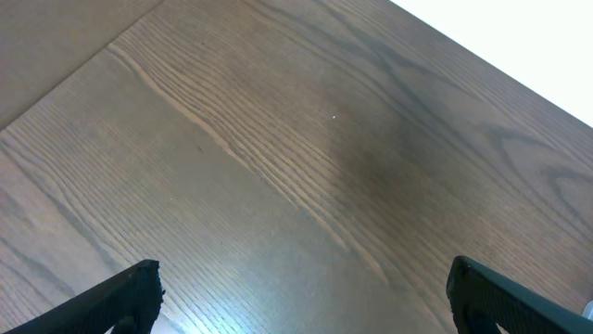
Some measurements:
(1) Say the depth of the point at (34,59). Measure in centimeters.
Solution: It's 43.0 cm away.
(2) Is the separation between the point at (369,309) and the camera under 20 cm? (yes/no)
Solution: no
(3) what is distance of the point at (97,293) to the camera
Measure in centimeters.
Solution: 7.1 cm.
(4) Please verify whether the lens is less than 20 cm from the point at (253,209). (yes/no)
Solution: no
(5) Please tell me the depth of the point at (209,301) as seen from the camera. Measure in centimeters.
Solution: It's 34.4 cm away.
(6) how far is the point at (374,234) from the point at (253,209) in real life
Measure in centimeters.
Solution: Best guess: 15.5 cm.
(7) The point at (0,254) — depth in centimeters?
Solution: About 35.1 cm.
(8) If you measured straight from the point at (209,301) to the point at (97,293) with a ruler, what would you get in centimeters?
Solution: Around 30.5 cm.
